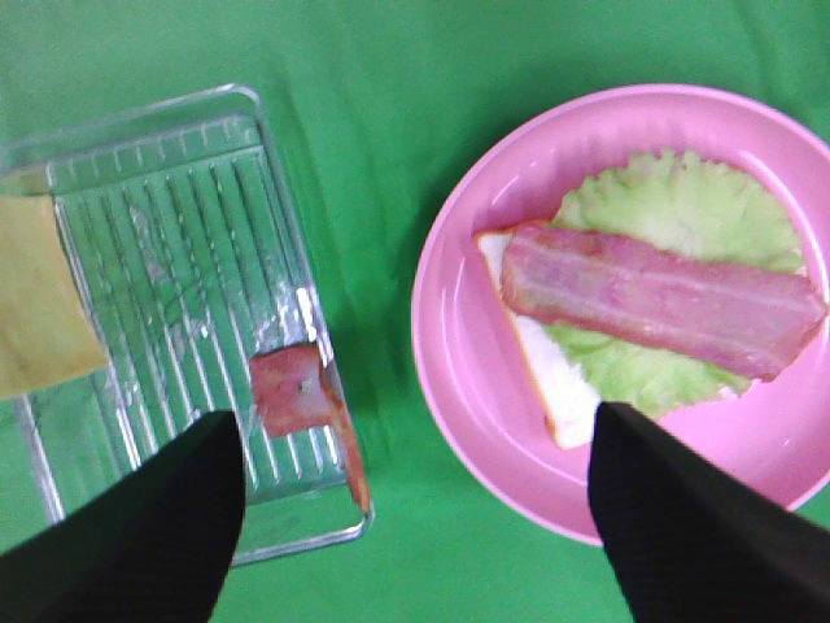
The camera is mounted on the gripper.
depth from camera for the plate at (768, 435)
Answer: Maybe 0.304m.
Does reaching the plate mean moving the hand left or right?
Answer: It's right for the plate.
